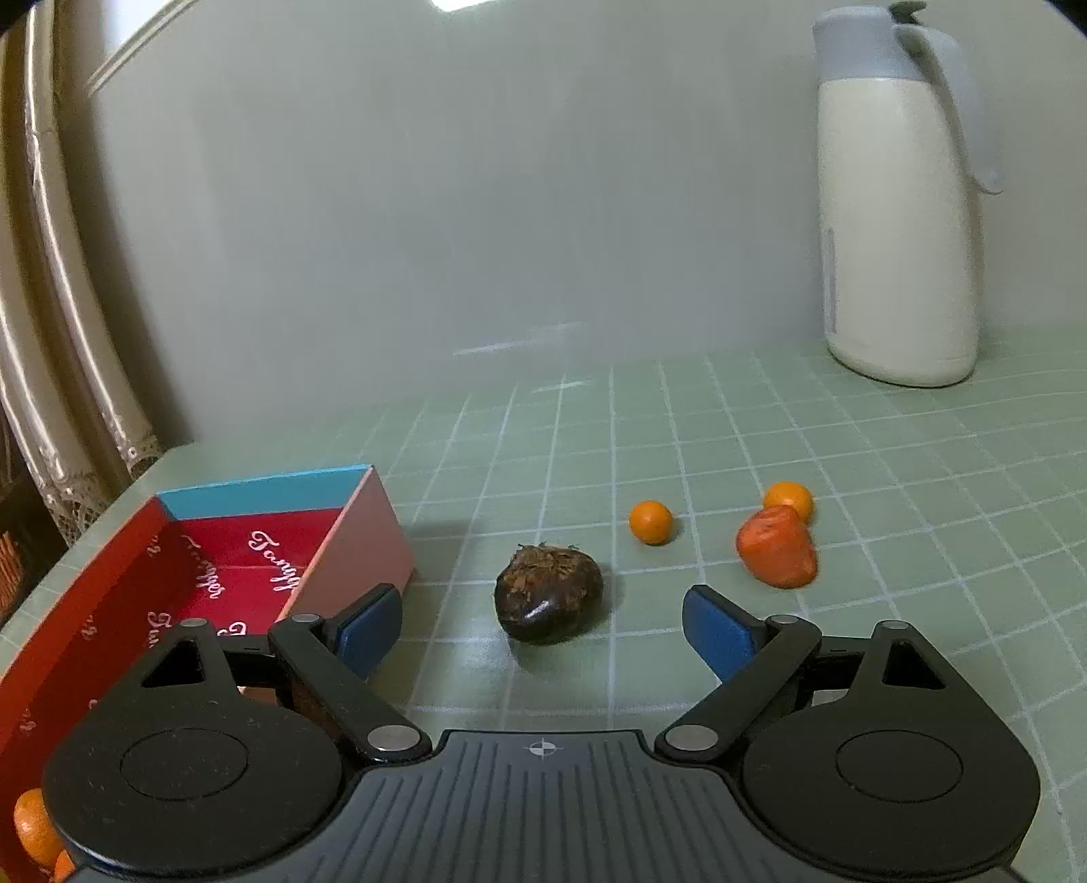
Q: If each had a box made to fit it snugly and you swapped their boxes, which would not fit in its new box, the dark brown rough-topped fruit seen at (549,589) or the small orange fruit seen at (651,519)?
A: the dark brown rough-topped fruit
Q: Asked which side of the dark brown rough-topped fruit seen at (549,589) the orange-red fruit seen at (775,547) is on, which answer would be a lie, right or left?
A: left
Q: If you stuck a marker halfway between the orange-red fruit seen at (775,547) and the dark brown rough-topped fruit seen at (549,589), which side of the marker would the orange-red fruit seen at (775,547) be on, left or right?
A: right
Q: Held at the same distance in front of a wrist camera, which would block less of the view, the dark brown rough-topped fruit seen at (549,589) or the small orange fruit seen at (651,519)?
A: the small orange fruit
